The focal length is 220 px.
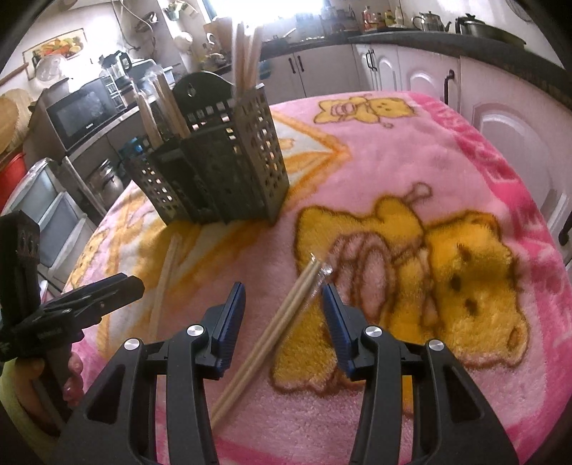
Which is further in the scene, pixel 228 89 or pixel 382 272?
pixel 228 89

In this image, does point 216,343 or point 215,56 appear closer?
point 216,343

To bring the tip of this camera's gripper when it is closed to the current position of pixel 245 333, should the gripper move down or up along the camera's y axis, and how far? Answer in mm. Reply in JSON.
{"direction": "down", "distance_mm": 36}

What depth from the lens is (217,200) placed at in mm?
218

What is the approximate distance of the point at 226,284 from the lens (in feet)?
0.60

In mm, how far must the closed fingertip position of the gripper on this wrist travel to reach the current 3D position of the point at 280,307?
32

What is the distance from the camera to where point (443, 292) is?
122mm

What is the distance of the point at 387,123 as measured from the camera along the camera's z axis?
0.30m

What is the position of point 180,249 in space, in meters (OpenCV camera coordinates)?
(-0.119, 0.016, 0.232)

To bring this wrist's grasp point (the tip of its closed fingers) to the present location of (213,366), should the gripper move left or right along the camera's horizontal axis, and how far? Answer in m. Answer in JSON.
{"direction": "left", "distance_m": 0.026}

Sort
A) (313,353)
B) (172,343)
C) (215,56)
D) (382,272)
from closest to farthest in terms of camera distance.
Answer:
(172,343) < (313,353) < (382,272) < (215,56)

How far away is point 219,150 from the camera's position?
16.5 centimetres

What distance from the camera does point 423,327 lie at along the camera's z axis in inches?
4.47

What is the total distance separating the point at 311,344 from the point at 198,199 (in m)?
0.18

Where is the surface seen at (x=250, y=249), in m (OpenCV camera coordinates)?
(-0.032, 0.014, 0.203)

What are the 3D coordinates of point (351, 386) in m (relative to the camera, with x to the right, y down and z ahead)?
(0.041, 0.092, 0.106)

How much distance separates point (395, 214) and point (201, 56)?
7.238 feet

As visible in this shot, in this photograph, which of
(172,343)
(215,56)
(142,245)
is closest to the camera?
(172,343)

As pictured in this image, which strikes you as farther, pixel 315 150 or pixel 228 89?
pixel 315 150

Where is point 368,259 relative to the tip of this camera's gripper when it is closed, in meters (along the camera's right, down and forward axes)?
(0.064, -0.017, 0.031)

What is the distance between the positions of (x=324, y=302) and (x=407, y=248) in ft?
0.30

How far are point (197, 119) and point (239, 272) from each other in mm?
182

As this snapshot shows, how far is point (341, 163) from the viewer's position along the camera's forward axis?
25.2cm

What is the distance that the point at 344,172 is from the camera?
0.784ft

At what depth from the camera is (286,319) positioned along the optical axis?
0.486 feet

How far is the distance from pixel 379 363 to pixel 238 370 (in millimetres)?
109

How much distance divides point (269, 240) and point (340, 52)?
1.56 m
